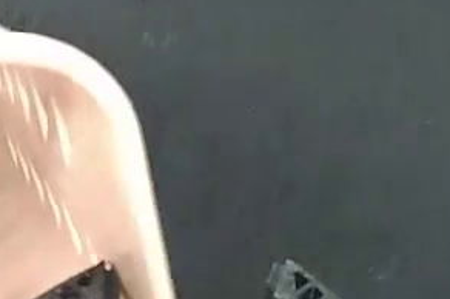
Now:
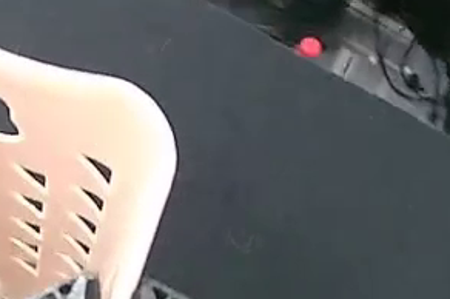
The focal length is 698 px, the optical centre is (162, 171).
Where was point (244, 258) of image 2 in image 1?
[169, 80]
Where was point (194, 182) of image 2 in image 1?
out of view
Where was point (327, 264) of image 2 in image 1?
[265, 84]
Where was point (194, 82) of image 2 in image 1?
out of view
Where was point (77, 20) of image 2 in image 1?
out of view
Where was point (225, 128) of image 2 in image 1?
out of view
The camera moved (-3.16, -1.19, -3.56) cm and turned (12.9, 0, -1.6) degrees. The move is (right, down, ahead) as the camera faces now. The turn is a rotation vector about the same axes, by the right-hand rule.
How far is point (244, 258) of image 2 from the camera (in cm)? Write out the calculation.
In image 1: (169, 80)
Lens distortion: small
With the camera's turn undone = (169, 80) rotated by (-12.9, 0, 1.6) degrees = (169, 238)
Disparity in x = 169 - 244 = -75 px
Pixels from centre = 169 - 162 = 7 px
Depth = (focal length · move right - pixels from centre · move ahead) / disparity = (698 · (-3.16) - 7 · (-3.56)) / (-75) = (-2205.68 - (-24.92)) / (-75) = -2180.76 / (-75) = 29.1 cm
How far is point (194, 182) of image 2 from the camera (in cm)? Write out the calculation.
In image 1: out of view, so can't triangulate
Estimated depth ≈ 30.4 cm
